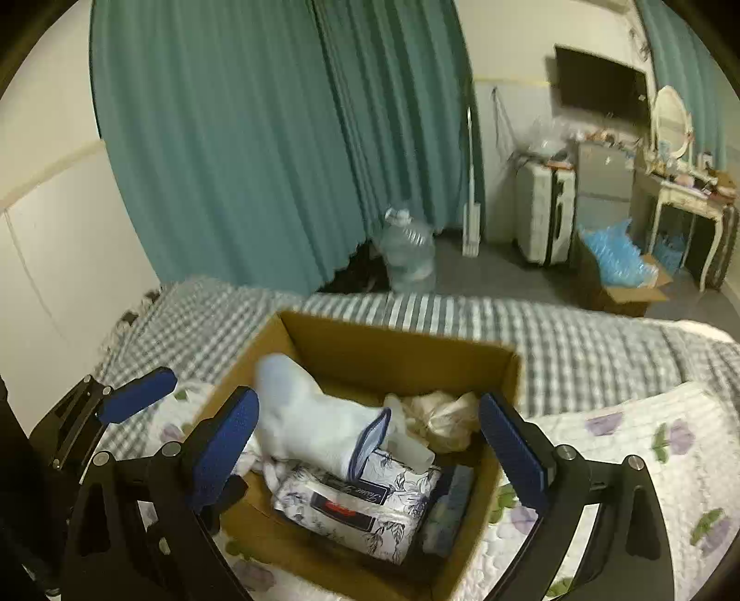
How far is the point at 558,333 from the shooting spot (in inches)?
11.47

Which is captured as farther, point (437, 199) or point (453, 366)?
point (437, 199)

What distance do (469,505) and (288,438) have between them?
0.141 meters

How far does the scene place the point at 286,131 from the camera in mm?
1168

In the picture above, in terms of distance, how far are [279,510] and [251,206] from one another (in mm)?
1135

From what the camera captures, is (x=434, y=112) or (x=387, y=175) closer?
(x=434, y=112)

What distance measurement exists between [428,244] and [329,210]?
0.642m

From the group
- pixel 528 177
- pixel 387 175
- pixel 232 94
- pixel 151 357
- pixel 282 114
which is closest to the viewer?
pixel 151 357

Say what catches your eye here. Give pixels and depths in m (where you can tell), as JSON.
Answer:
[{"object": "water jug", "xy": [410, 254]}, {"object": "crumpled beige cloth", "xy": [440, 416], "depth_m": 0.214}, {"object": "blue cuff", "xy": [372, 444], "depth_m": 0.187}, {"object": "grey checked sheet", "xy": [578, 341], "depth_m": 0.275}, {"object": "floral tissue pack", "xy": [356, 504], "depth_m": 0.169}, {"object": "white suitcase", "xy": [541, 207], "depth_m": 1.262}]

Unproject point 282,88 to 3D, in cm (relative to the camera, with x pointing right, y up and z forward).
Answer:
(-43.6, 111.4, 106.4)

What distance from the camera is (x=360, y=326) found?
0.763ft

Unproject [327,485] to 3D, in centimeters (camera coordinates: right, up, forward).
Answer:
(-3.1, -13.2, 18.4)

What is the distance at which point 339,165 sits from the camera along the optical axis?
1.701 meters

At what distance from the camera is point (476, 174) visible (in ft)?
5.457

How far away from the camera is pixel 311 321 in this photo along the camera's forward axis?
0.834ft

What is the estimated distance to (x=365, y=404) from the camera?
28.7cm

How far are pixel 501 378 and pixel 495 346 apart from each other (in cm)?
3.3

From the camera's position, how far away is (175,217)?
29.03 inches
